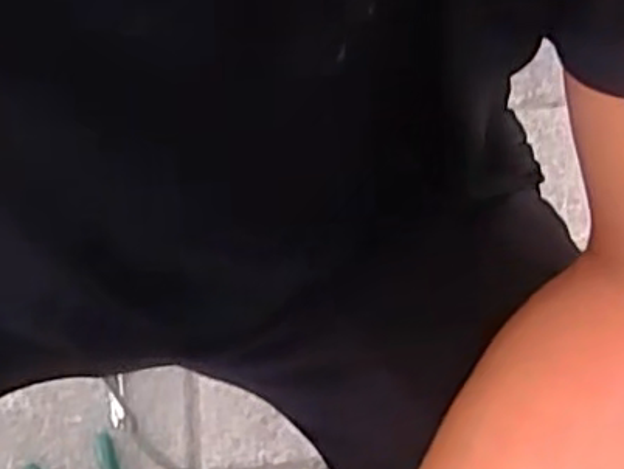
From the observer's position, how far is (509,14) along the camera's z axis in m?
0.253

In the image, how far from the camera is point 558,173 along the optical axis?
0.535 meters

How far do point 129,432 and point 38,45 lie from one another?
2.221ft

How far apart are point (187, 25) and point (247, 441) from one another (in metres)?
0.671

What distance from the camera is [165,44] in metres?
0.261

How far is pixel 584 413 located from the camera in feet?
0.937

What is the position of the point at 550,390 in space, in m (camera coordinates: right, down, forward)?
(0.078, 0.051, 0.291)

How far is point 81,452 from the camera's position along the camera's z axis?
885 millimetres

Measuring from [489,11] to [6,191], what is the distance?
0.177m

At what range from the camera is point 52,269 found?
36.4 cm

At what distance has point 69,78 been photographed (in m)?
0.275

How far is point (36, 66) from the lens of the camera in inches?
10.72

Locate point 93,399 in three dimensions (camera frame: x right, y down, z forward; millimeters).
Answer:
(-212, 162, 910)

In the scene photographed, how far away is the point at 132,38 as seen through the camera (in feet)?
0.853

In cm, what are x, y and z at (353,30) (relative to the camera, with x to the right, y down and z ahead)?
(1.2, -5.6, 25.6)

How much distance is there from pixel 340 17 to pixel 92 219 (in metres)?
0.129

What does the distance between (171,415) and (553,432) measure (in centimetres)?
65.4
